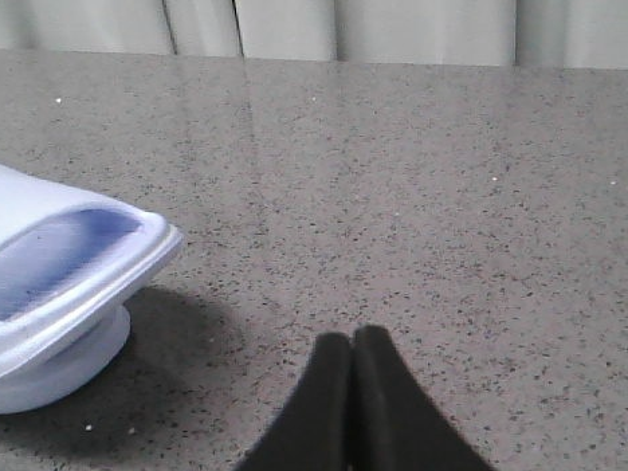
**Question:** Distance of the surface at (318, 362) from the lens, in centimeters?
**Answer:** 10.0 cm

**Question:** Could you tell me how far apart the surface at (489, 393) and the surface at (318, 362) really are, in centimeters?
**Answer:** 20.0 cm

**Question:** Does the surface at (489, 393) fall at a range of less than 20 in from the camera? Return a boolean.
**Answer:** true

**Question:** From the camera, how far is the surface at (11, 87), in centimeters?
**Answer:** 62.5 cm

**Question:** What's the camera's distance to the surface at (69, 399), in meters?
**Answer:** 0.302 m

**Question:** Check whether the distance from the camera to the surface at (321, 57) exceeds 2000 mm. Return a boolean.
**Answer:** false

